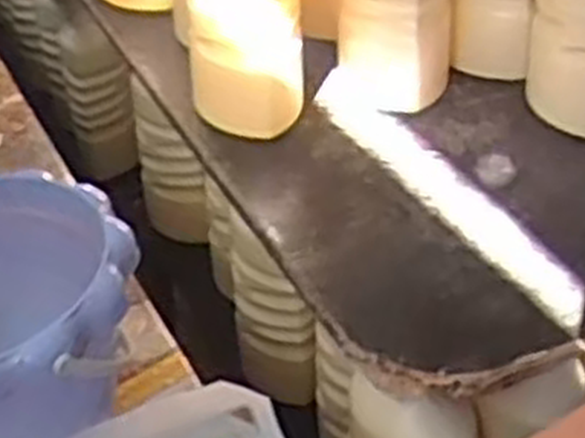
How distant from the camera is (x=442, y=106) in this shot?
0.736 meters

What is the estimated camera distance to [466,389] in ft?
1.752

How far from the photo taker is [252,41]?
2.210 ft

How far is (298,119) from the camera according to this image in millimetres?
730

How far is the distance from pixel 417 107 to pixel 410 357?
23.9 centimetres

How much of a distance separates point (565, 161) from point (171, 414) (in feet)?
1.037

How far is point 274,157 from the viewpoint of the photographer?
0.699 m

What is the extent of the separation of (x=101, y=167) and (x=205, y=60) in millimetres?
546

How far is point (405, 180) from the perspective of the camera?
2.205 feet

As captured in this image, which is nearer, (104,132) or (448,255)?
(448,255)

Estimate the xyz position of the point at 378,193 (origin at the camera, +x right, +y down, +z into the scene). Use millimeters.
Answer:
(52, -16, 658)

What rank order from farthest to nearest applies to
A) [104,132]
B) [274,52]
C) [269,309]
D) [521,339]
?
1. [104,132]
2. [269,309]
3. [274,52]
4. [521,339]

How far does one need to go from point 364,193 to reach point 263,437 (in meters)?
0.190

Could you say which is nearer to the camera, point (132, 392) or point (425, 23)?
point (132, 392)

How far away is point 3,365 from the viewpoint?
1.436 ft

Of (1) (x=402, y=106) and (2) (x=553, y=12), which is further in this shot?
(1) (x=402, y=106)

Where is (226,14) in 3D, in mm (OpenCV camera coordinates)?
(-42, -130, 665)

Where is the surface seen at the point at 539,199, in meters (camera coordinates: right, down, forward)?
(0.149, -0.012, 0.651)

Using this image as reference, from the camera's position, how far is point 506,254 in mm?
608

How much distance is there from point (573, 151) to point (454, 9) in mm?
126

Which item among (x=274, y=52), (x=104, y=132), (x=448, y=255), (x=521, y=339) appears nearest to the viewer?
(x=521, y=339)

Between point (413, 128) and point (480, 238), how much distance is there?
12.5 centimetres

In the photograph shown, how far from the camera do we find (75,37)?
1.099 m
